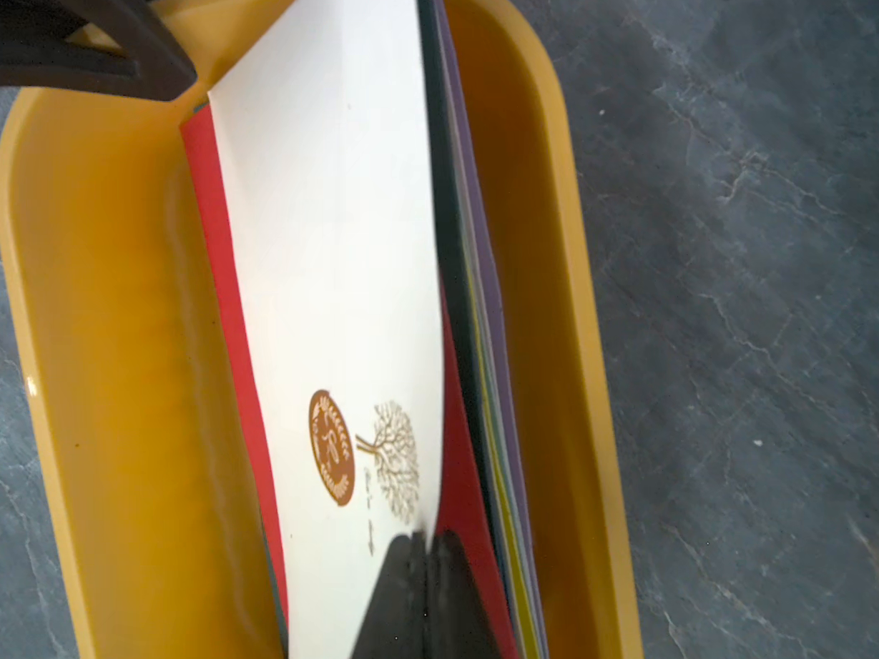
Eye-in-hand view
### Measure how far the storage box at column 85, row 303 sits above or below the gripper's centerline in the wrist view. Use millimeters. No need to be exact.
up by 8 mm

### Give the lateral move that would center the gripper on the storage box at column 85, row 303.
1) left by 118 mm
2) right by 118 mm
1

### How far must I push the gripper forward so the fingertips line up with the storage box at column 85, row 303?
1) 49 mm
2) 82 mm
2

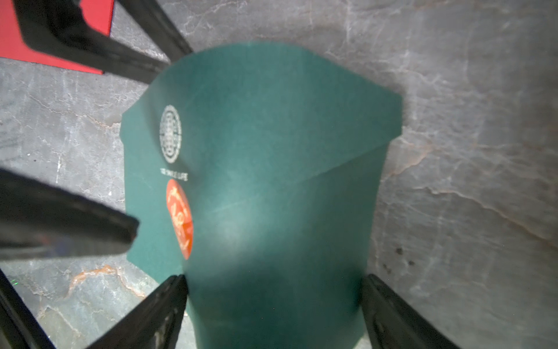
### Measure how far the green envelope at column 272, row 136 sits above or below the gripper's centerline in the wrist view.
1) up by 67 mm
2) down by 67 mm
1

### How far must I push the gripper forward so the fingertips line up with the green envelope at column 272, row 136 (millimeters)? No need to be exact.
6 mm

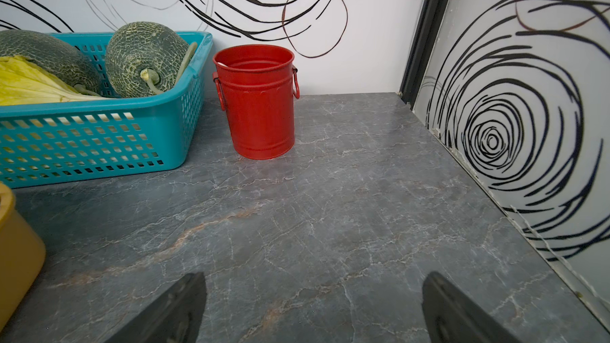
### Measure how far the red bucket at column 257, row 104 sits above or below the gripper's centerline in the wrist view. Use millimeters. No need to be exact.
up by 18 mm

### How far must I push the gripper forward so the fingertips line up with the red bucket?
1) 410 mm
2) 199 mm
2

